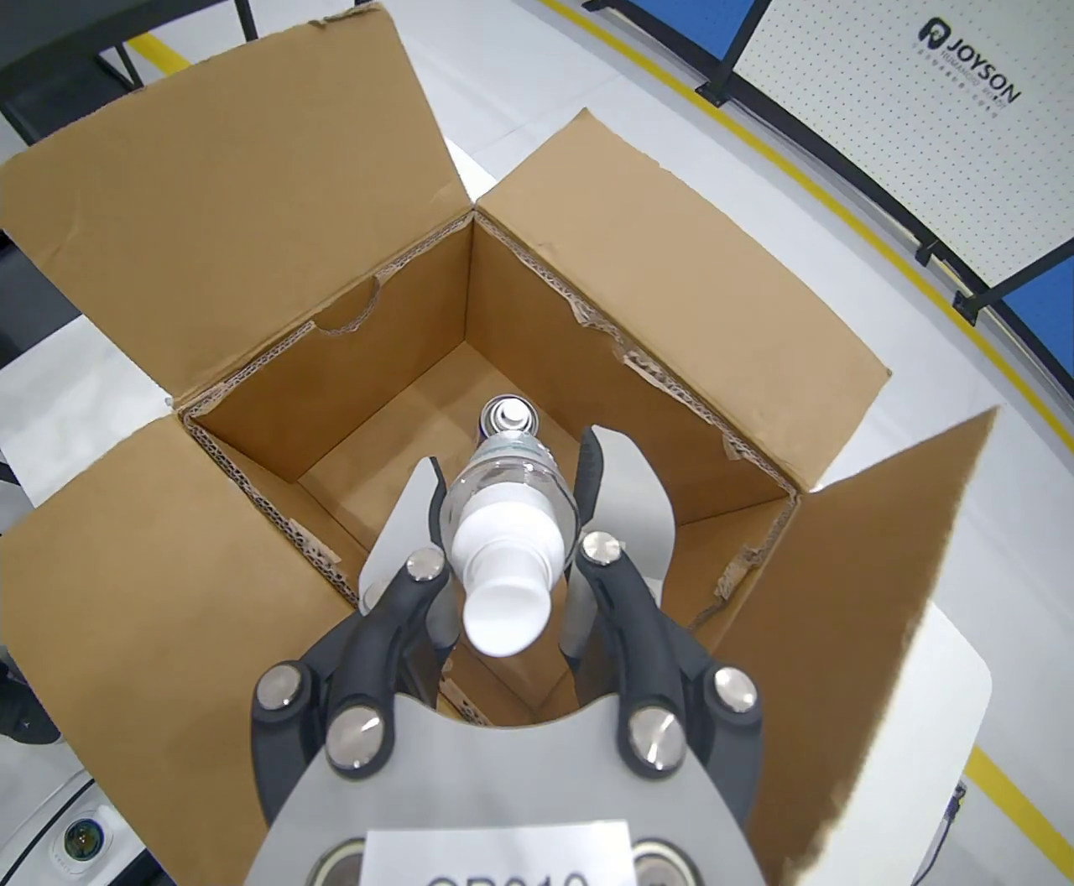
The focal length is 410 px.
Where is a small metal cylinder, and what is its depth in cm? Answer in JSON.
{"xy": [508, 410], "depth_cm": 29.4}
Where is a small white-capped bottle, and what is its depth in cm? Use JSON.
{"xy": [508, 515], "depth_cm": 8.6}
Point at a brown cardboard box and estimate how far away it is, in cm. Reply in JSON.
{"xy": [278, 241], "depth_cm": 21.7}
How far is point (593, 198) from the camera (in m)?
0.291
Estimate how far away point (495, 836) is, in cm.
4.7
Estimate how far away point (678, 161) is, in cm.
158.5
